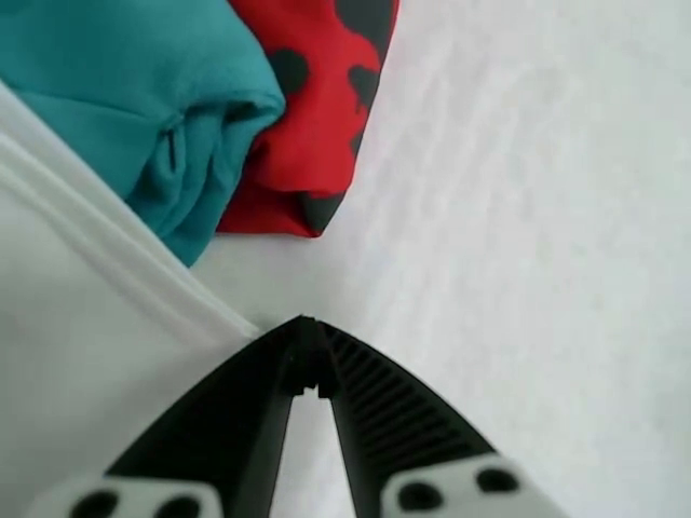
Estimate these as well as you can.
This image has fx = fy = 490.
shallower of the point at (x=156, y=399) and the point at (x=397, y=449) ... The point at (x=397, y=449).
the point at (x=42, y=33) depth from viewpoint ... 8.7 cm.
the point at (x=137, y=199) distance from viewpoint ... 11.0 cm.
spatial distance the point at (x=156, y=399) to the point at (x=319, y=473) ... 5.4 cm.
